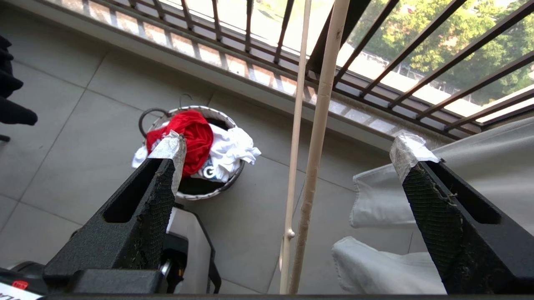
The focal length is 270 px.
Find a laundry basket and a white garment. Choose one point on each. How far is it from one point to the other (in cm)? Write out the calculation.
Laundry basket: at (197, 188), depth ≈ 100.0 cm
White garment: at (232, 146), depth ≈ 95.3 cm
Difference across the image ≈ 20.5 cm
Depth difference = 100.0 − 95.3 = 4.7 cm
Distance = √(difference across the image² + depth difference²) = √(20.5² + 4.7²) = 21.0 cm
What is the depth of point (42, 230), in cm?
121.8
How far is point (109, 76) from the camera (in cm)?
134.6
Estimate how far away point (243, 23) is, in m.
1.08
